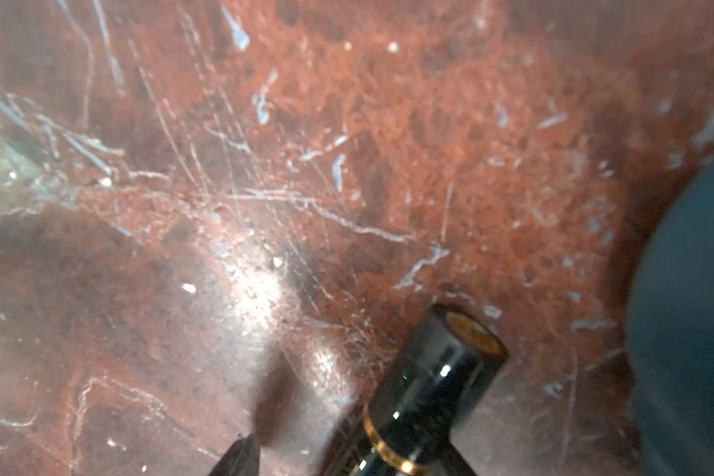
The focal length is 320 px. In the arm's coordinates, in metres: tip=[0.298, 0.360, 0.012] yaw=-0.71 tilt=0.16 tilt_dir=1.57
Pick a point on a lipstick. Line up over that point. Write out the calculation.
Lipstick: pixel (411, 417)
Going straight down, the gripper lands at: (342, 452)
Gap right in the picture ≈ 0.017 m
Gap up in the picture ≈ 0.028 m
Picture right, in the arm's axes = (cos(yaw), sin(yaw)) = (cos(-0.71), sin(-0.71)) = (0.758, -0.652)
Picture up, in the arm's axes = (-sin(yaw), cos(yaw)) = (0.652, 0.758)
Move = gap right * picture right + gap up * picture up = 0.017 * (0.758, -0.652) + 0.028 * (0.652, 0.758) = (0.031, 0.010) m
Target = tip + move = (0.298, 0.360) + (0.031, 0.010) = (0.329, 0.370) m
Length of the move = sqrt(0.031^2 + 0.010^2) = 0.033 m
Lined up before the move (within 0.02 m)? 0.033 >= 0.02, so no
